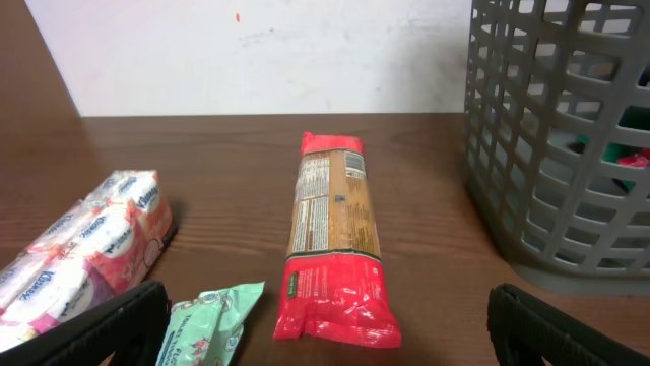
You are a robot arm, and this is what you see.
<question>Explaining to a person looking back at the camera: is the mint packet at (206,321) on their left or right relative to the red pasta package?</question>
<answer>right</answer>
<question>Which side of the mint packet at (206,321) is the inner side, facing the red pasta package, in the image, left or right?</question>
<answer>right</answer>
